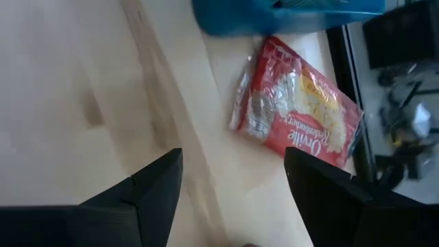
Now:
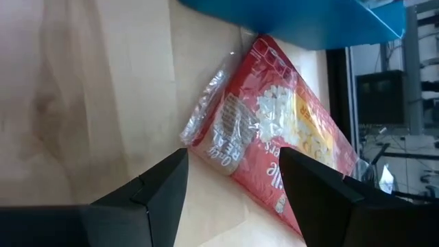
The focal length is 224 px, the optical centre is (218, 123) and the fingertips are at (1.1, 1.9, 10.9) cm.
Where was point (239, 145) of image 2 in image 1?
[266, 123]
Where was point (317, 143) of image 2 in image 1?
[324, 108]
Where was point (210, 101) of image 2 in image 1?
[242, 97]
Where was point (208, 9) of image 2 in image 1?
[227, 34]
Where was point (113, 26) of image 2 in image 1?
[175, 62]
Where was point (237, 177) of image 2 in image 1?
[268, 144]
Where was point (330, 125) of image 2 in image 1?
[334, 91]
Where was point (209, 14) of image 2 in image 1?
[230, 36]
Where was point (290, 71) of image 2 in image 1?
[295, 59]
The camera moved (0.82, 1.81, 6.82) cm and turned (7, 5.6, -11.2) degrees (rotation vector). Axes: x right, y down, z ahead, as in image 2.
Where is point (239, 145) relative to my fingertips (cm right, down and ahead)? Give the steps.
Same point in image 1: (266, 123)
Lens distortion: small
Without the rotation = (266, 123) rotated by (-7, -5.6, 11.2) degrees = (240, 157)
Disparity in y = 157 - 145 = 12 px
Pixels from centre = 157 - 123 = 34 px
Depth = (focal length · move down - pixels from centre · move ahead) / disparity = (224 · 1.81 - 34 · 6.82) / 12 = (405.44 - 231.88) / 12 = 173.56 / 12 = 14.5 cm
Right of the camera = (x - centre x) · depth / focal length = (239 - 218) · 14.5 / 224 = 1.4 cm
Down from the camera = (y - centre y) · depth / focal length = (145 - 123) · 14.5 / 224 = 1.4 cm
Offset = (right, down, depth) - fingertips = (1.4, 1.4, 14.5) - (1.1, 1.9, 10.9) = (0.3, -0.5, 3.6) cm
Is that point where the fingertips would close? no
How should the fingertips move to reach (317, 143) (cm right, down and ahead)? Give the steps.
Same point in image 1: (324, 108)
Lens distortion: small
Without the rotation = (324, 108) rotated by (-7, -5.6, 11.2) degrees = (297, 153)
Disparity in x = 297 - 317 = -20 px
Pixels from centre = 297 - 218 = 79 px
Depth = (focal length · move right - pixels from centre · move ahead) / disparity = (224 · 0.82 - 79 · 6.82) / (-20) = (183.68 - 538.78) / (-20) = -355.1 / (-20) = 17.8 cm
Right of the camera = (x - centre x) · depth / focal length = (317 - 218) · 17.8 / 224 = 7.9 cm
Down from the camera = (y - centre y) · depth / focal length = (143 - 123) · 17.8 / 224 = 1.6 cm
Offset = (right, down, depth) - fingertips = (7.9, 1.6, 17.8) - (1.1, 1.9, 10.9) = (6.8, -0.3, 6.9) cm
Is that point where the fingertips would close? no
